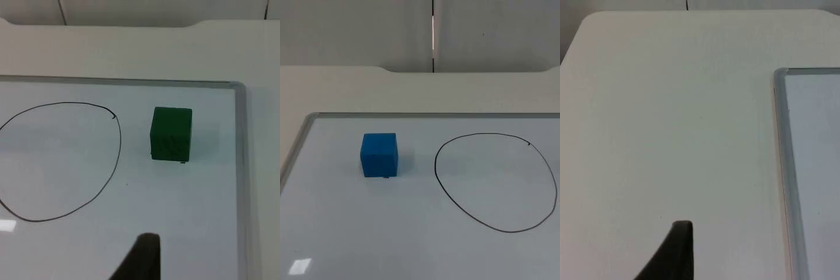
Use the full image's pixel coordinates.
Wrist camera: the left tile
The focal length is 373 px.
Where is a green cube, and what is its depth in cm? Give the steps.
Pixel: (171, 133)
Opposite edges: (169, 160), (172, 107)
Size in pixels = √((172 - 169)² + (160 - 107)²) = 53 px
Real size ≈ 6.8 cm
Distance from the camera = focal length × real size / size in pixels = 373 × 6.8 / 53 = 47.9 cm
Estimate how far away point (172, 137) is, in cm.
45.3
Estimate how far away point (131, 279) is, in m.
0.088
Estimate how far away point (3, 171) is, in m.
0.484
